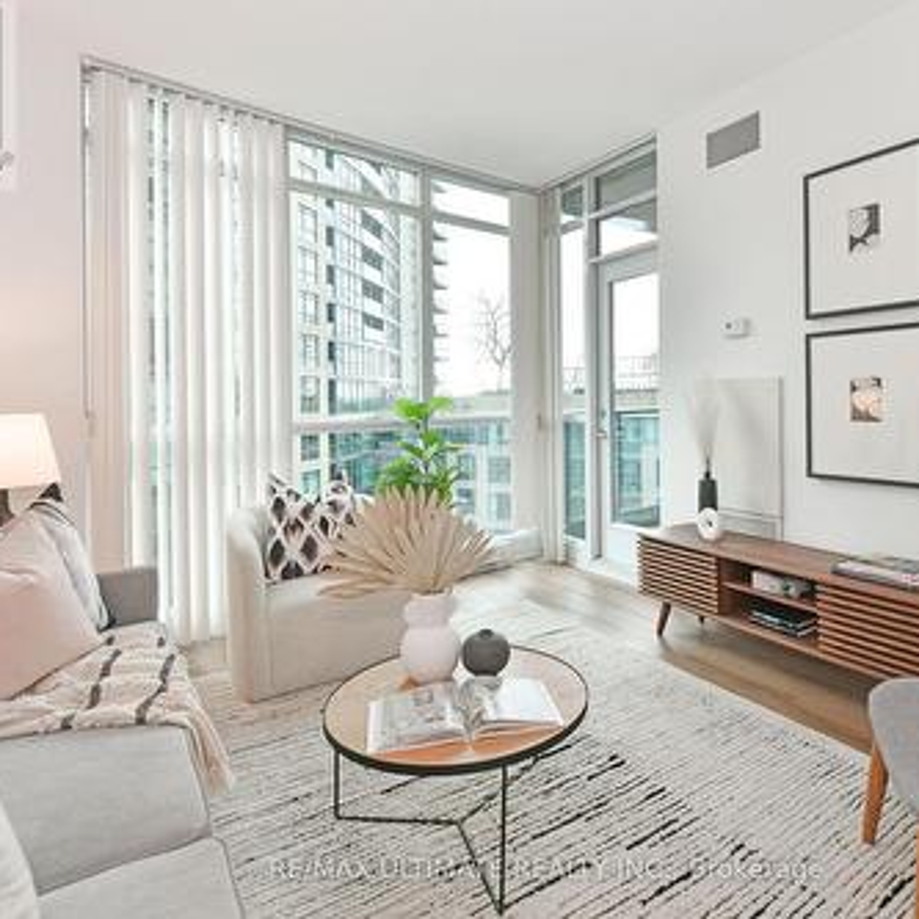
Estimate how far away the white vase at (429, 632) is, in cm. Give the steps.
Opposite edges: (430, 593), (430, 683)
True size ≈ 26.5 cm
Size in pixels = 683 - 593 = 90 px
Focal length ≈ 670 px
Distance = focal length · true size / size in pixels = 670 · 26.5 / 90 = 197.3 cm
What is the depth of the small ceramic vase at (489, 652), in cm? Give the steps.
Opposite edges: (460, 652), (511, 652)
True size ≈ 15.2 cm
Size in pixels = 511 - 460 = 51 px
Distance = focal length · true size / size in pixels = 670 · 15.2 / 51 = 199.7 cm
